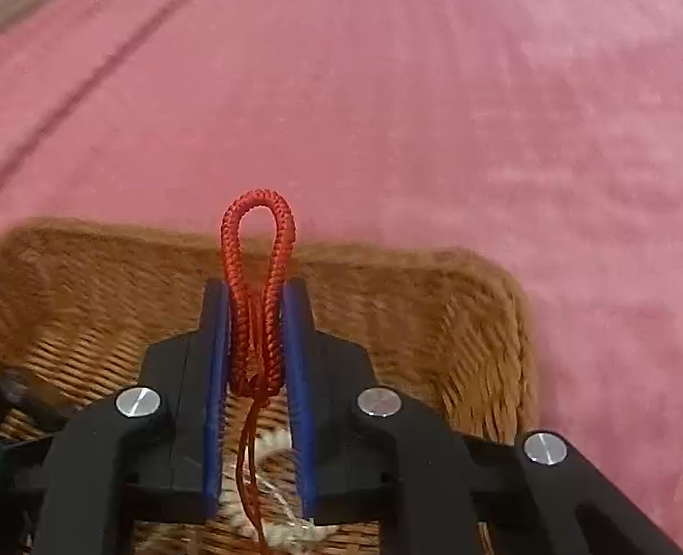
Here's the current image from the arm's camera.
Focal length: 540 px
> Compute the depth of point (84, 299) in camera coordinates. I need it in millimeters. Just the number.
289
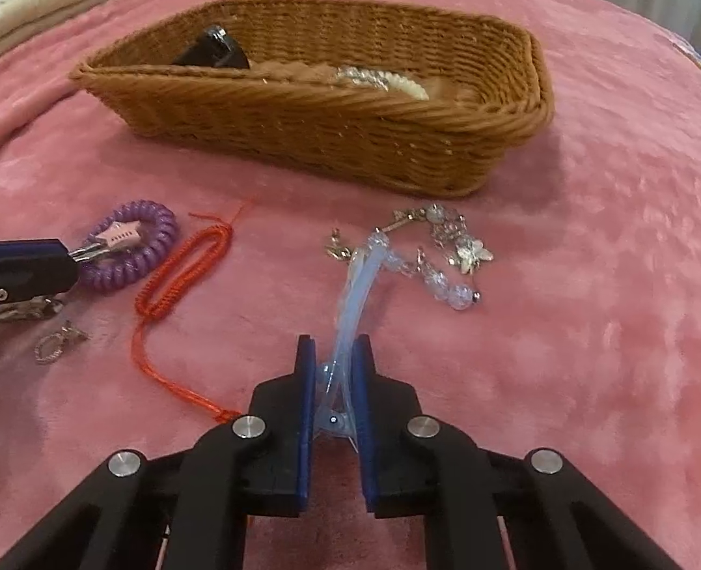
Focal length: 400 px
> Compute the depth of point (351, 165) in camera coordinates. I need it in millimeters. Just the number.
190
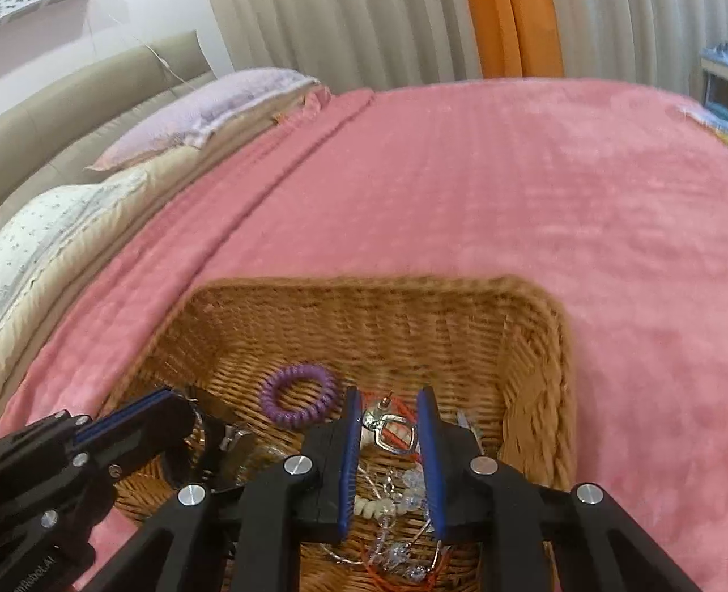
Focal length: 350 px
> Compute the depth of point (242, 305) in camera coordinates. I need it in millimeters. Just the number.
266
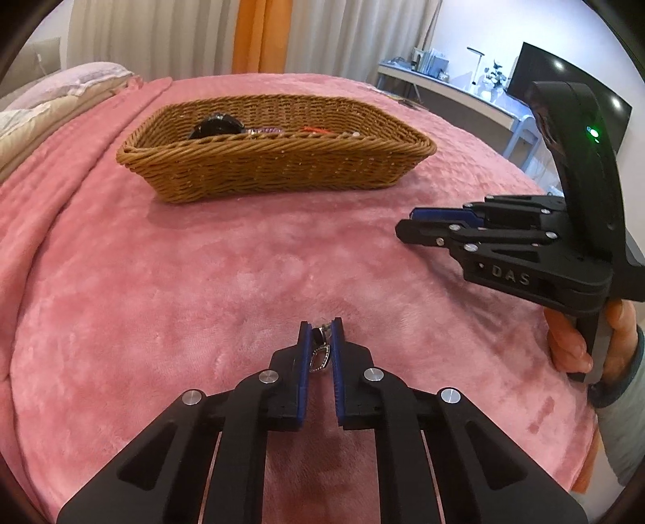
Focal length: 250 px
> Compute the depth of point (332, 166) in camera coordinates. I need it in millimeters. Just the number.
192
